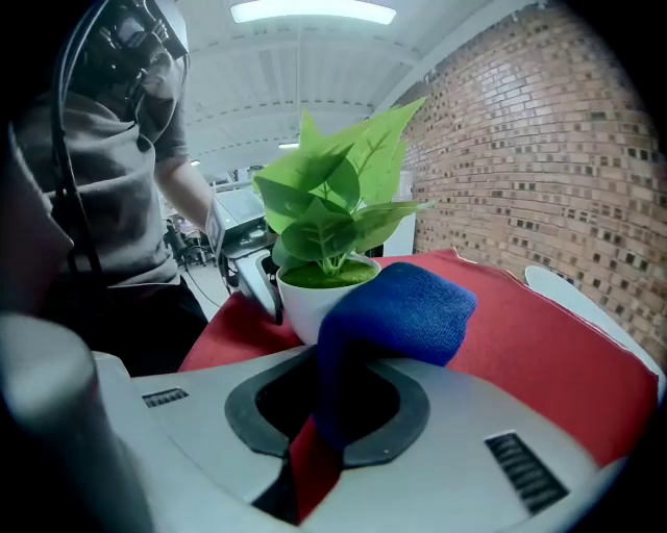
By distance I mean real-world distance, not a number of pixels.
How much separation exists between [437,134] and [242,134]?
465.2 cm

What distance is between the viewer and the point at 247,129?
305.1cm

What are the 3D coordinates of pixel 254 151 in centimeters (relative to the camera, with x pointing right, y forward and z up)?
(-244.8, 416.3, 378.3)

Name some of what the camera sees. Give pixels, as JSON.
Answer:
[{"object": "pot", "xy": [296, 303]}, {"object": "cloth", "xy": [396, 309]}]

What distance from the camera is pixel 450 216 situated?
53.36 inches

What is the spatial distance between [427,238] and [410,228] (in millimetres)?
257

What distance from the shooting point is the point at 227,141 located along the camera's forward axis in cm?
334.1

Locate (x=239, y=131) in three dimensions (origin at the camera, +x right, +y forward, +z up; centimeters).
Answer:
(-239.5, 304.1, 358.7)

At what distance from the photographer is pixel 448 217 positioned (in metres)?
1.384

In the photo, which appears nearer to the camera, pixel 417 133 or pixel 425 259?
pixel 425 259

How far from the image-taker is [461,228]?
1.252 metres

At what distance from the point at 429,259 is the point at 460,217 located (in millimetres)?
1368

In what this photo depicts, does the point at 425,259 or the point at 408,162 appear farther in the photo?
the point at 408,162

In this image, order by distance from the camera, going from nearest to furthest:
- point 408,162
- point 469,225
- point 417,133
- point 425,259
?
point 425,259
point 469,225
point 417,133
point 408,162

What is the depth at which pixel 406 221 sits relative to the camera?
1.821 metres

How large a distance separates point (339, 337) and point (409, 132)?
268.0cm

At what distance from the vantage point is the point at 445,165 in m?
1.260

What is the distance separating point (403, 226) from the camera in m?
1.852
